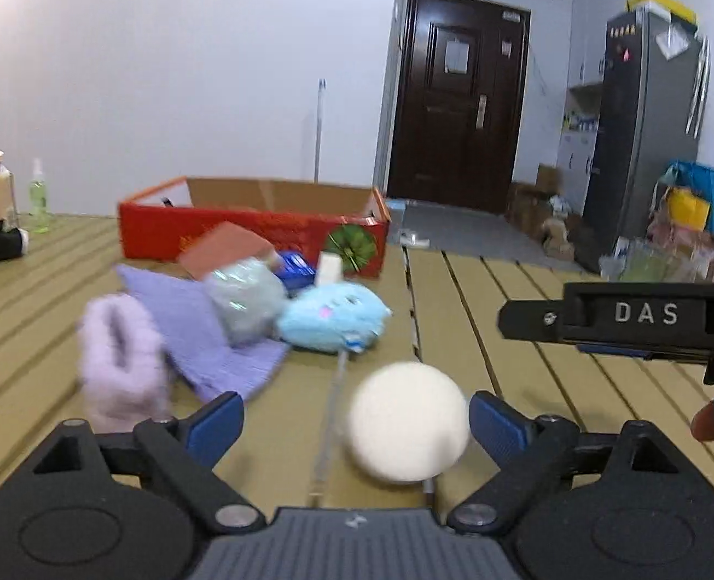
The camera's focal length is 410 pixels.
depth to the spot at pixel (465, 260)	0.57 m
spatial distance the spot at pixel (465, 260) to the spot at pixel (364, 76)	1.20 m
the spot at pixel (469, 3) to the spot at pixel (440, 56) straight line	0.64 m
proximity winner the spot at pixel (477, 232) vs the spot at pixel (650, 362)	The spot at pixel (650, 362)
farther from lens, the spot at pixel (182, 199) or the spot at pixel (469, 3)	The spot at pixel (469, 3)
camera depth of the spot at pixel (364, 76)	1.46 m
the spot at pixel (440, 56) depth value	3.27 m
